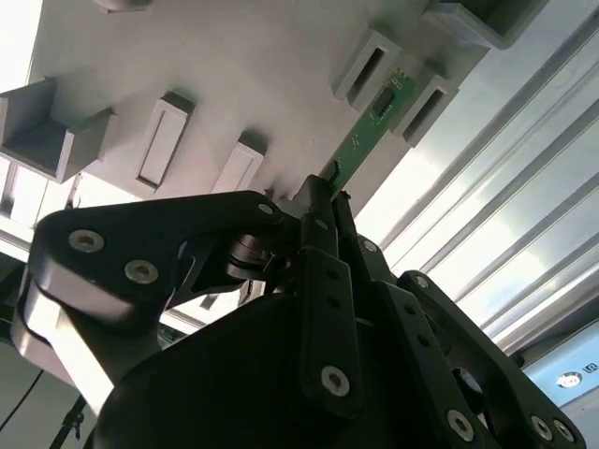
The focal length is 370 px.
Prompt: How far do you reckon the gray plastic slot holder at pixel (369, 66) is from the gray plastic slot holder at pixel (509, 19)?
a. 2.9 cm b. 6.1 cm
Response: b

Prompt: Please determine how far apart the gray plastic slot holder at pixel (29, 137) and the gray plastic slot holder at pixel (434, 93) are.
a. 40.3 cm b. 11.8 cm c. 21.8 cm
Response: c

